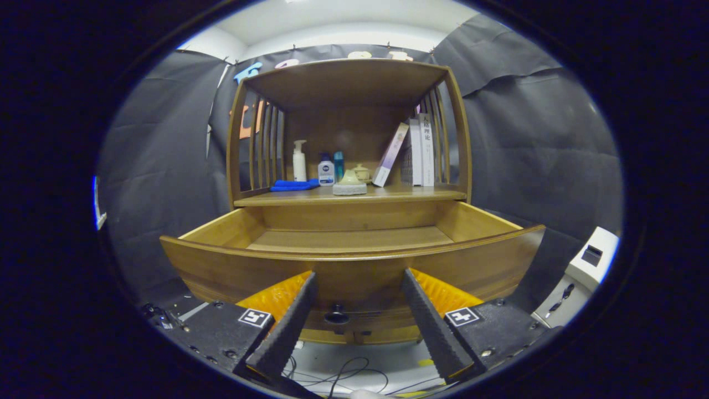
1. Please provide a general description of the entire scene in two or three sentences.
A wooden cabinet with slatted sides stands before dark sheeting, and its shelf holds several bottles, a blue cloth and some upright or leaning book-like items. Below the shelf, a wide wooden drawer has been pulled out and appears empty. Two gripper fingers with orange inner parts extend into the foreground, and cables lie on the pale floor beneath.
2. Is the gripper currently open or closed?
The gripper is open.
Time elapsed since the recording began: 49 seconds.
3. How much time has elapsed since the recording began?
49 seconds
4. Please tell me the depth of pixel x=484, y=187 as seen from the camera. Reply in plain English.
Depth: 786 mm.
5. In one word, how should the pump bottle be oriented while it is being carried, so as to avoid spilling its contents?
Upright
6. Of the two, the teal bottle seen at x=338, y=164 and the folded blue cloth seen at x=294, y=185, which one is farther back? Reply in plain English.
I'd go with the teal bottle.
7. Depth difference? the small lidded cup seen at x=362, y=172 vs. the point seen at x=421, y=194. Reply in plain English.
Around 236 mm deeper.
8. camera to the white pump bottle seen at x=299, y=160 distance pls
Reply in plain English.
Close to 587 mm.
